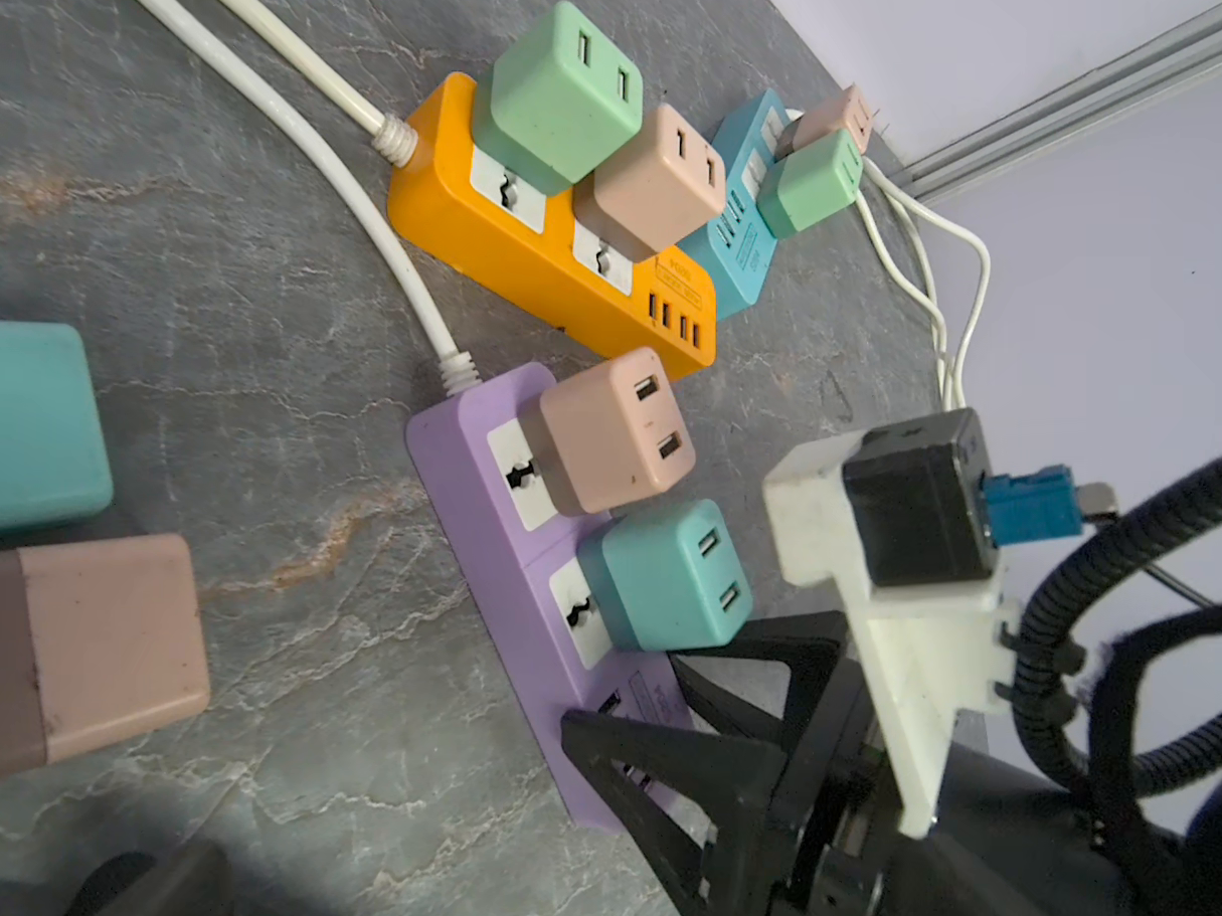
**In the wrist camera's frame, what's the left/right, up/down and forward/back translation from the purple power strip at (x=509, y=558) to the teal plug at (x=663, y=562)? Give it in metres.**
right by 0.048 meters, down by 0.000 meters and back by 0.008 meters

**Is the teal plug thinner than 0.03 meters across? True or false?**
false

